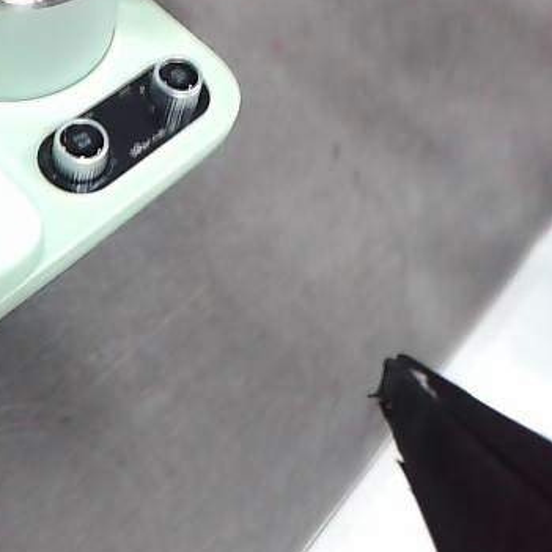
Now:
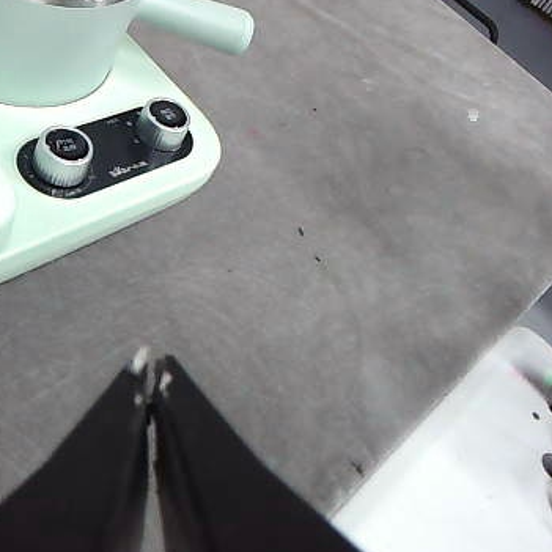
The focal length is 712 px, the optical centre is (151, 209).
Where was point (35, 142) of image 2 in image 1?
[51, 140]
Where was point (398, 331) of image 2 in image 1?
[445, 238]
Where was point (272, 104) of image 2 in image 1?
[294, 5]
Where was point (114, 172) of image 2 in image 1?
[134, 150]
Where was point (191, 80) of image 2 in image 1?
[202, 2]
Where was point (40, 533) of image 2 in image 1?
on the gripper
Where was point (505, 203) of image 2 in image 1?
out of view
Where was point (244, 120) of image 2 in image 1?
[265, 33]
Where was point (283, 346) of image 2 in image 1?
[328, 280]
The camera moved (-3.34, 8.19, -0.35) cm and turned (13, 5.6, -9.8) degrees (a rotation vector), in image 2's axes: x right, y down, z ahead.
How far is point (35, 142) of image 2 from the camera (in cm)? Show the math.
Same point in image 1: (51, 140)
Lens distortion: small
Without the rotation = (51, 140) rotated by (-13, -5.6, 9.8) degrees = (-22, 279)
Disparity in y = 279 - 142 = 137 px
Pixels from centre = 279 - 209 = 70 px
Depth = (focal length × move down - pixels from centre × move ahead) / disparity = (712 × 8.19 - 70 × (-0.35)) / 137 = (5831.28 - (-24.5)) / 137 = 5855.78 / 137 = 42.7 cm
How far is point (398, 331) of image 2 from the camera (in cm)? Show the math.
Same point in image 1: (445, 238)
Lens distortion: small
Without the rotation = (445, 238) rotated by (-13, -5.6, 9.8) degrees = (354, 445)
Disparity in y = 445 - 331 = 114 px
Pixels from centre = 445 - 209 = 236 px
Depth = (focal length × move down - pixels from centre × move ahead) / disparity = (712 × 8.19 - 236 × (-0.35)) / 114 = (5831.28 - (-82.6)) / 114 = 5913.88 / 114 = 51.9 cm
